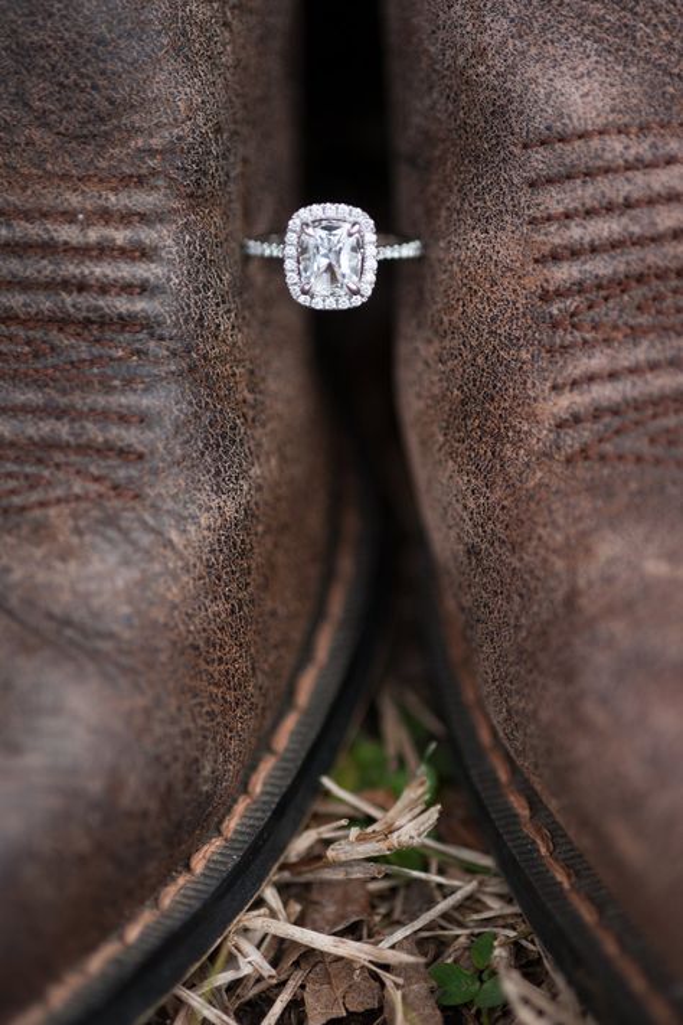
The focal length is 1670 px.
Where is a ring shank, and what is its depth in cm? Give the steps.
Position in the image: (384, 247)
Edge pixels: (242, 247), (422, 248)
Apparent size = sqrt((422 - 242)^2 + (248 - 247)^2) = 180 px
Physical size: about 2.0 cm
Depth = focal length * physical size / apparent size = 1670 * 2.0 / 180 = 18.6 cm
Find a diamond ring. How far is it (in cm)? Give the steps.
Position in the image: (332, 254)
Edge pixels: (244, 250), (421, 254)
Apparent size = sqrt((421 - 244)^2 + (254 - 250)^2) = 177 px
Physical size: about 1.9 cm
Depth = focal length * physical size / apparent size = 1670 * 1.9 / 177 = 17.9 cm
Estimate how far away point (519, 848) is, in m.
0.176
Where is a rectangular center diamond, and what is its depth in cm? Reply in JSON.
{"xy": [330, 258], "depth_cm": 18.0}
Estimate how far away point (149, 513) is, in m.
0.169
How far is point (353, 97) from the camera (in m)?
0.242
